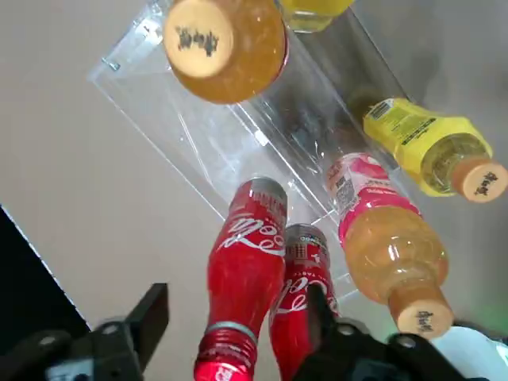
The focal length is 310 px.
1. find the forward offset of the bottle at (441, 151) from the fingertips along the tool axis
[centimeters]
Still 9.3 centimeters.
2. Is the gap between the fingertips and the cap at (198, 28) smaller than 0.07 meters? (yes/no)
no
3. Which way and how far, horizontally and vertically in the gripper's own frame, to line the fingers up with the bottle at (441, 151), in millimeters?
Go 151 millimeters right and 74 millimeters up.
